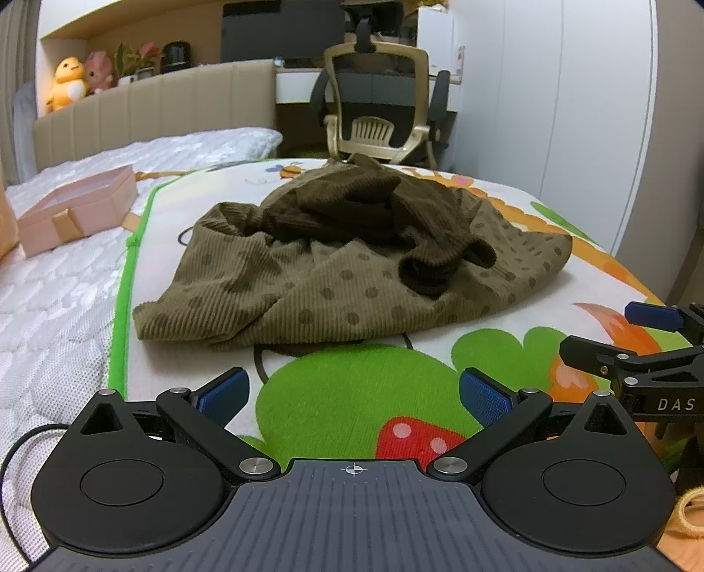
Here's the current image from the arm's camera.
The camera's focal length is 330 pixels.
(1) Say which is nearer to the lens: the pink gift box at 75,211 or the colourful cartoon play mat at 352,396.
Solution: The colourful cartoon play mat is closer to the camera.
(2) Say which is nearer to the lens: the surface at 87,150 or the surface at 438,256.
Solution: The surface at 438,256 is closer to the camera.
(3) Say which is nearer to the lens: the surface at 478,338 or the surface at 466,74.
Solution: The surface at 478,338 is closer to the camera.
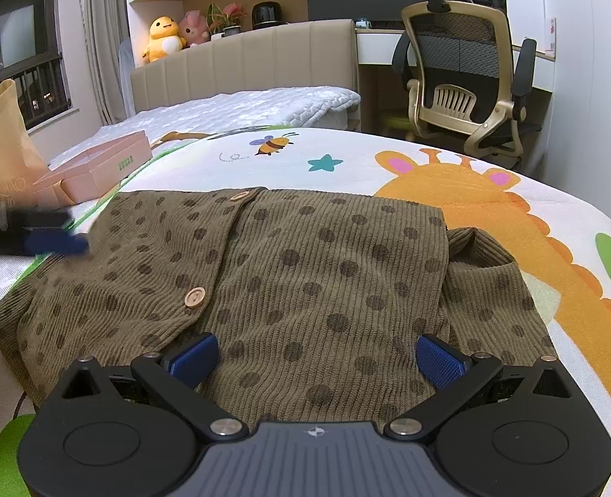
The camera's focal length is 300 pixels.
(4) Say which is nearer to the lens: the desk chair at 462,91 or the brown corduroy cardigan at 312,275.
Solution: The brown corduroy cardigan is closer to the camera.
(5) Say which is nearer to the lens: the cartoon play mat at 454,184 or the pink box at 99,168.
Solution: The cartoon play mat is closer to the camera.
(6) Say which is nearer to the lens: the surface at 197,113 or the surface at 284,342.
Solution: The surface at 284,342 is closer to the camera.
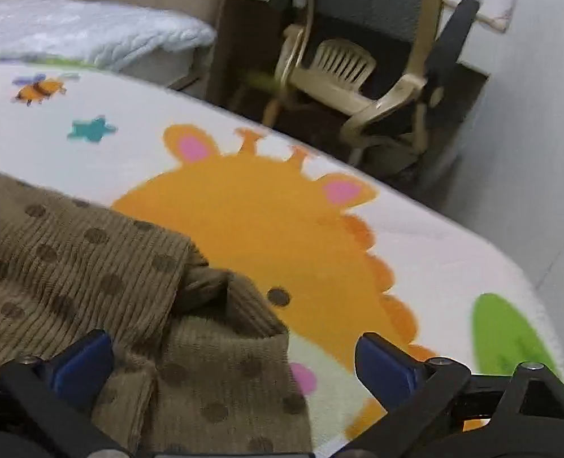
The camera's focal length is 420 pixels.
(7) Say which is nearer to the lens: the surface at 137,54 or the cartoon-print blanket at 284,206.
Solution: The cartoon-print blanket at 284,206 is closer to the camera.
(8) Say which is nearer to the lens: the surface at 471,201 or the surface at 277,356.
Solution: The surface at 277,356 is closer to the camera.
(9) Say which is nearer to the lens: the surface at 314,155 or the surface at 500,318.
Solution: The surface at 500,318 is closer to the camera.
